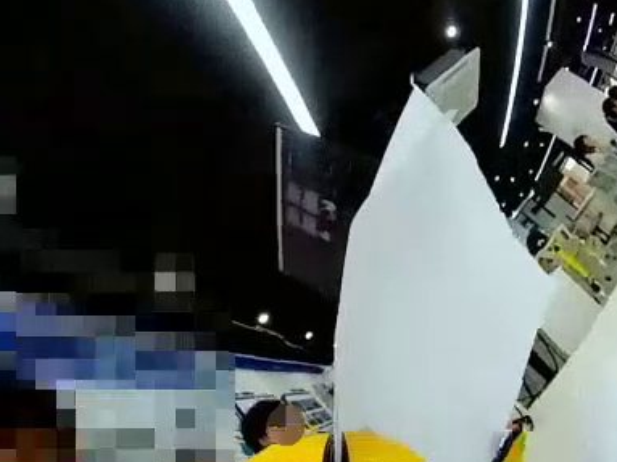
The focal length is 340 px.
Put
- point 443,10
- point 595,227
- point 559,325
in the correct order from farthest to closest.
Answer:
point 595,227, point 443,10, point 559,325

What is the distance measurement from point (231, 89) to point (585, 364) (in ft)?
7.731

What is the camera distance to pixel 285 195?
997 millimetres

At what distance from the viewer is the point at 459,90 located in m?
3.168

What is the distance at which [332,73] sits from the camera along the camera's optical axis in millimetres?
2530

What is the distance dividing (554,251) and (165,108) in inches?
114.96

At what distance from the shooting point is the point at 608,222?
10.193 ft

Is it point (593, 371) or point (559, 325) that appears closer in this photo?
point (593, 371)

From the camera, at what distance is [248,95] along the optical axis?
7.442 feet

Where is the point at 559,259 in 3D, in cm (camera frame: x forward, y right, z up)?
(200.8, 185.2, -14.7)

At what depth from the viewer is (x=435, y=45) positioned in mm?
2895

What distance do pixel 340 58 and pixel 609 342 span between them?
8.715 ft

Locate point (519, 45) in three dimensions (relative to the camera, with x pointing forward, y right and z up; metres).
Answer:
(3.496, 2.774, 2.701)

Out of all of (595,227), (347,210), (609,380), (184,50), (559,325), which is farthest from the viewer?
(595,227)

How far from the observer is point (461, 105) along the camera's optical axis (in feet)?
11.070

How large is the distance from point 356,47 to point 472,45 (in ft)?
5.553

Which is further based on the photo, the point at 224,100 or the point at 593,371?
the point at 224,100

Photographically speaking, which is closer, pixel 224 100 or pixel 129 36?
pixel 129 36

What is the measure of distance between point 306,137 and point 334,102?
209.6 centimetres

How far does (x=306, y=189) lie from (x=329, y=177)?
0.317 feet

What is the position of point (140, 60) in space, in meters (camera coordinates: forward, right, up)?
(1.709, -1.026, 1.078)

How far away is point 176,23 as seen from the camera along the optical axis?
169.1cm

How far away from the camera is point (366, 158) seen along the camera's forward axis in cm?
75.9
